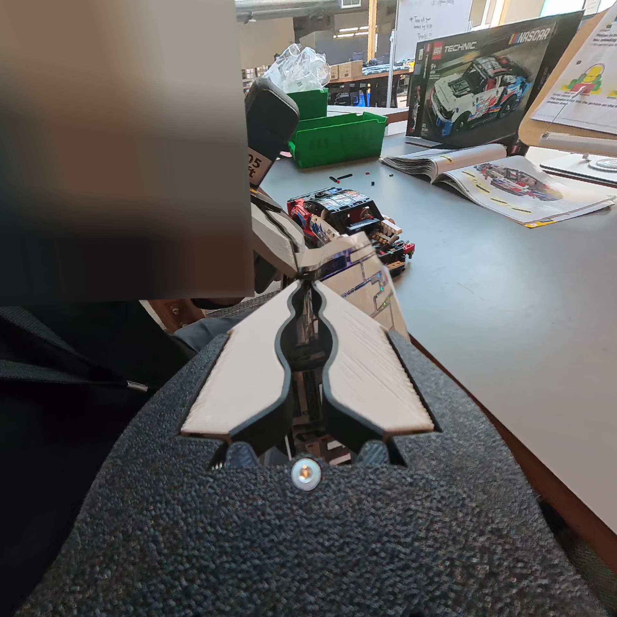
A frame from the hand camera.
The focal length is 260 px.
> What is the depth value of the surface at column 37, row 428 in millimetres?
148 mm.
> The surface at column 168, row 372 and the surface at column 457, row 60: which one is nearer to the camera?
The surface at column 168, row 372.
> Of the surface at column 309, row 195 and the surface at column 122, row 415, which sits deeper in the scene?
The surface at column 309, row 195.
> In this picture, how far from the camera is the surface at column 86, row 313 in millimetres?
206 mm.
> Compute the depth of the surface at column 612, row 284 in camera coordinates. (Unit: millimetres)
313 mm.
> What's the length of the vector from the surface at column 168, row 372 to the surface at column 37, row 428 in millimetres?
109 mm.
